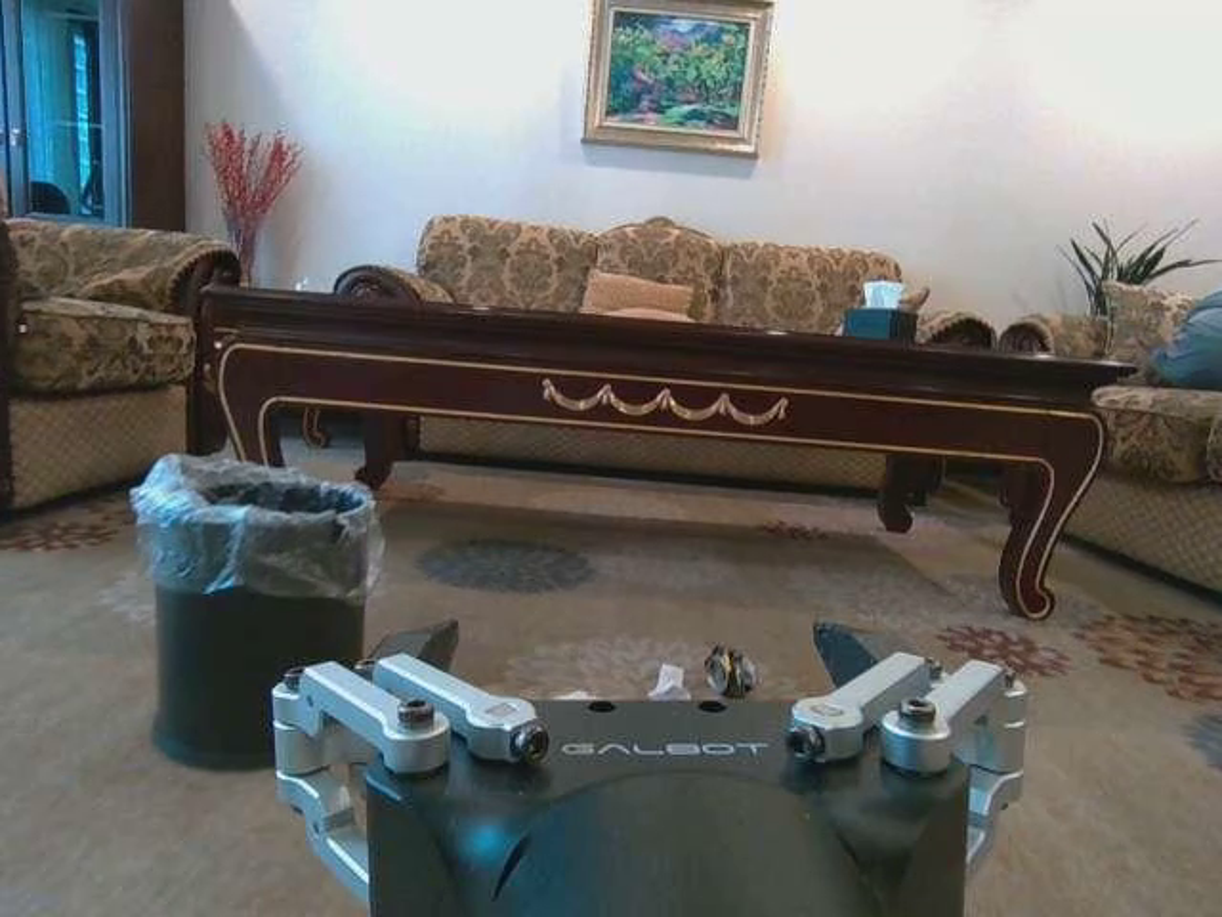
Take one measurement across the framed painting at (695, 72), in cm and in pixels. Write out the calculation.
True size ≈ 77.5 cm
Edge pixels: (591, 63), (764, 78)
Size in pixels = sqrt((764 - 591)^2 + (78 - 63)^2) = 174 px
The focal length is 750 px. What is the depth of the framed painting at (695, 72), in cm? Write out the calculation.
Distance = focal length * true size / size in pixels = 750 * 77.5 / 174 = 334.1 cm
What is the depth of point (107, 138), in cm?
300.2
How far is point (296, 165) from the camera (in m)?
3.40
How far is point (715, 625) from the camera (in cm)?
129.6
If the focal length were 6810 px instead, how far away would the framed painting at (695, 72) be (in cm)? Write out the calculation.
Distance = focal length * true size / size in pixels = 6810 * 77.5 / 174 = 3033.2 cm
